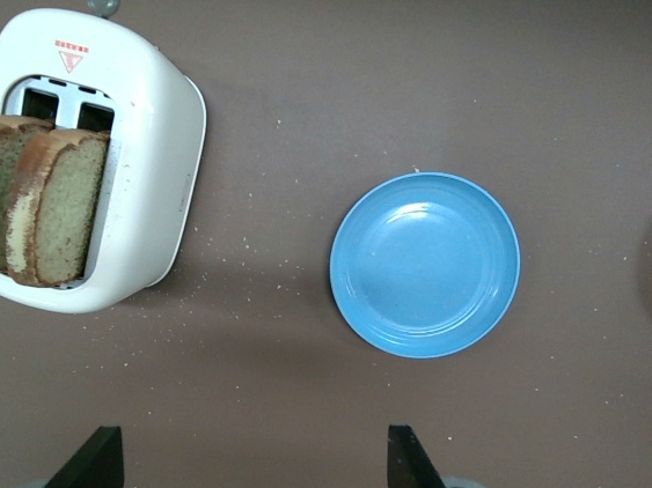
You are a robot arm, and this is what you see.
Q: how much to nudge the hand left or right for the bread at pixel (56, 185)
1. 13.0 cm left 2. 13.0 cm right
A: 1
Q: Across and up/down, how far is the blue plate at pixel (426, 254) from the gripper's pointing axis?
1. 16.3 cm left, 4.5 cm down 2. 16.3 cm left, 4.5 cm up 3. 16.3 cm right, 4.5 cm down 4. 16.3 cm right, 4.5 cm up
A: 4
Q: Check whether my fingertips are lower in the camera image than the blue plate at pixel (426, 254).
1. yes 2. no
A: 1
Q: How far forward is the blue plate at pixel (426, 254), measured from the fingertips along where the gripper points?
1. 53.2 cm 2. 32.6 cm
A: 2
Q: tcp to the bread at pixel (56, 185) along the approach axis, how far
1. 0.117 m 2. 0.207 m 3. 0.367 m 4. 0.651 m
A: 1
